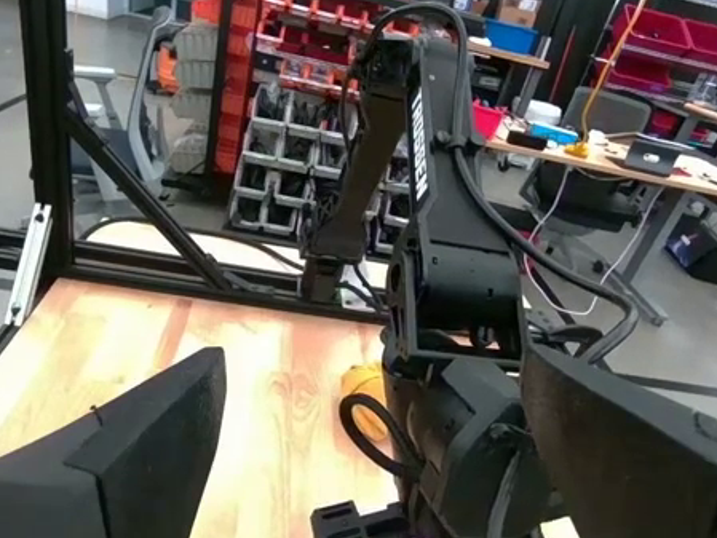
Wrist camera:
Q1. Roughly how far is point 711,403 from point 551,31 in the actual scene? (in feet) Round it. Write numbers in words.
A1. Twelve feet

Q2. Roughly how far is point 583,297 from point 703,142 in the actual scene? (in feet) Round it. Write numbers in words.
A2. Six feet

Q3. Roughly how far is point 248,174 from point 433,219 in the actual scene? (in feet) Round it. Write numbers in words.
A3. Seven feet

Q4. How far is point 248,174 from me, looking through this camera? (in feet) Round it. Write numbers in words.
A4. Eight feet

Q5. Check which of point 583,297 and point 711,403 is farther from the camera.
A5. Point 583,297

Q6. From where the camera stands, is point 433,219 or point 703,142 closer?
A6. Point 433,219

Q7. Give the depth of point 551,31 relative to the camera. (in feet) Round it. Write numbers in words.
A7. Fifteen feet

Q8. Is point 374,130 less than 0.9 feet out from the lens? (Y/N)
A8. N

